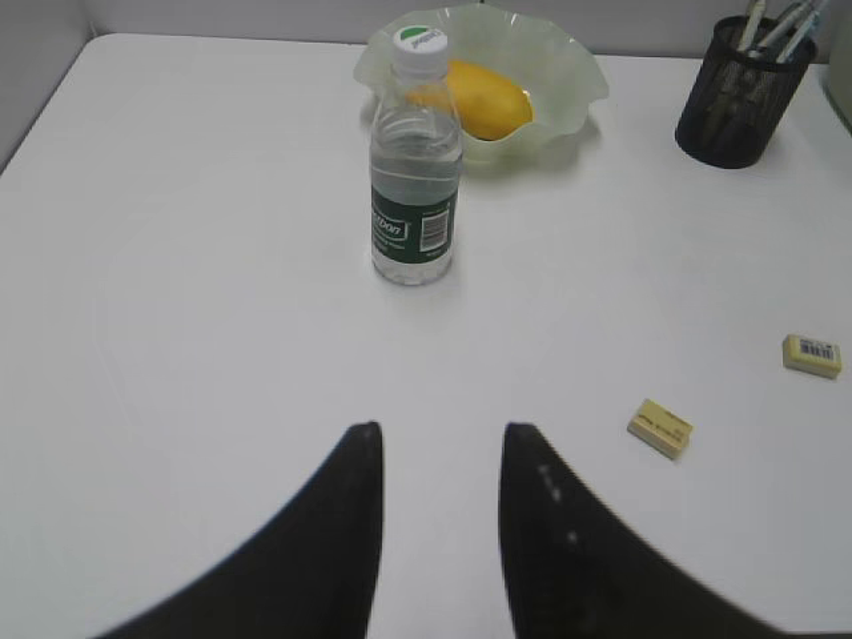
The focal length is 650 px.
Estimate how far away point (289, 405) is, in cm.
39.9
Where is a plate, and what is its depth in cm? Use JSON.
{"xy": [575, 80], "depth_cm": 60.7}
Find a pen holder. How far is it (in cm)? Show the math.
Position in the image: (738, 96)
Edge pixels: (696, 78), (782, 111)
Apparent span = √((782 − 696)² + (111 − 78)²) = 92 px
Actual span ≈ 7.4 cm
Depth = focal length × actual span / apparent span = 650 × 7.4 / 92 = 52.3 cm
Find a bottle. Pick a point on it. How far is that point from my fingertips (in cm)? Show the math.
Where the fingertips would meet: at (441, 487), depth ≈ 12.0 cm
Bottle: at (416, 172), depth ≈ 39.5 cm
Forward = object depth − fingertip depth = 39.5 − 12.0 = 27.5 cm
Right of the fingertips ≈ -0.9 cm
Down from the fingertips ≈ -10.9 cm
Total distance = √(forward² + right² + down²) = √(27.5² + (-0.9)² + (-10.9)²) = 29.6 cm
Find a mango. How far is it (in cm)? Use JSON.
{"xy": [486, 96], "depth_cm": 55.4}
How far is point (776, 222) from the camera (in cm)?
53.9
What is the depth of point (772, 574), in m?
0.348
